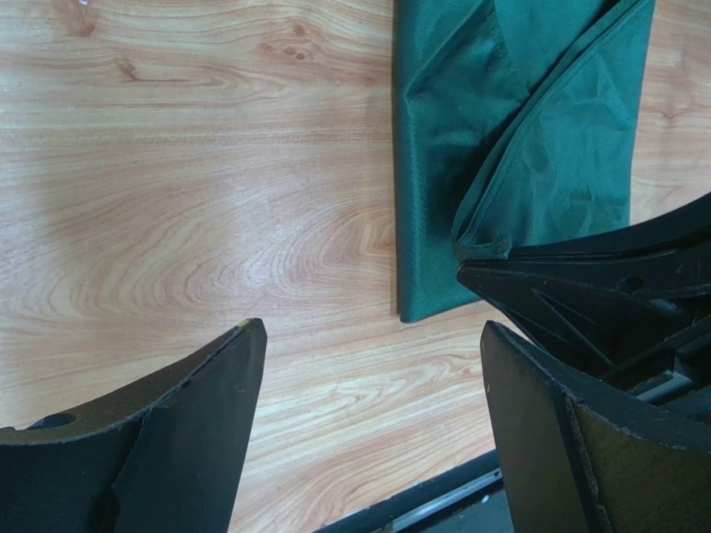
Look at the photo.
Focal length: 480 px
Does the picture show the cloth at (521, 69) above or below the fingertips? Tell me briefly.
In the picture, the cloth at (521, 69) is above the fingertips.
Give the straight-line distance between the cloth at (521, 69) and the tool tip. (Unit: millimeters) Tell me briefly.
230 millimetres, roughly.
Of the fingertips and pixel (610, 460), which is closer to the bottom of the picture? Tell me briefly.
Pixel (610, 460) is closer to the bottom edge than the fingertips.
